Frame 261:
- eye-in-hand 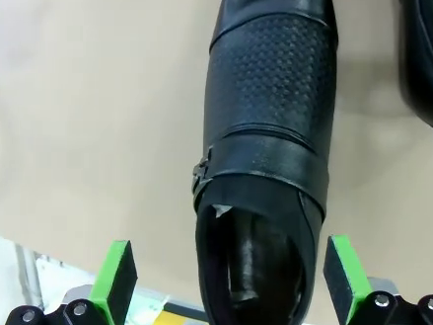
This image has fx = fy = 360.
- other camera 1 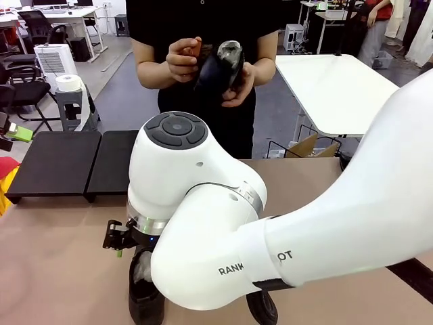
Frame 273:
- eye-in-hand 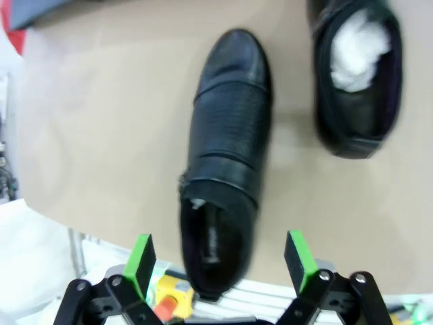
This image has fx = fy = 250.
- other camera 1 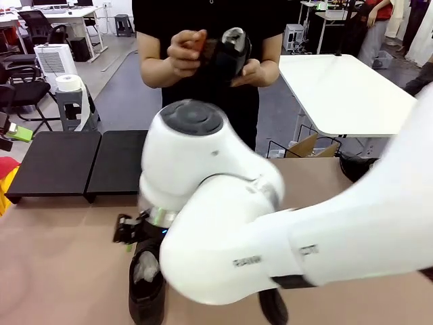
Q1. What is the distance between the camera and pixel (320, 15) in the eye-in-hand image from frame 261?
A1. About 19.7cm from the camera.

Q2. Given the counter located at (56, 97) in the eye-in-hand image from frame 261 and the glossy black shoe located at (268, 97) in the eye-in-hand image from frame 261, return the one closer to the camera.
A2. The glossy black shoe is closer to the camera.

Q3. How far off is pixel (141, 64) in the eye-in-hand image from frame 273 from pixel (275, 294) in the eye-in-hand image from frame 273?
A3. I get 46.7cm.

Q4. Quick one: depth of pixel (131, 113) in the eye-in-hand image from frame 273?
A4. 30.8cm, roughly.

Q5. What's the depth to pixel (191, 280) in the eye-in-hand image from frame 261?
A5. Approximately 30.7cm.

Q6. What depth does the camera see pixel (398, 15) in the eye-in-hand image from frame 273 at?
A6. It's about 19.3cm away.

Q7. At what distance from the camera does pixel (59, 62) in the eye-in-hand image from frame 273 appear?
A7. Close to 33.4cm.

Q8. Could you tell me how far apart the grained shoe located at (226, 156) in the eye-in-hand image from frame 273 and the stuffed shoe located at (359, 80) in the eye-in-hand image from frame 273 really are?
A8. About 14.1cm apart.

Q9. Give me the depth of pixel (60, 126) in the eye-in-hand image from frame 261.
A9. 31.5cm.

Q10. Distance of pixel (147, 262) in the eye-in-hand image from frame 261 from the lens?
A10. Somewhere near 31.6cm.

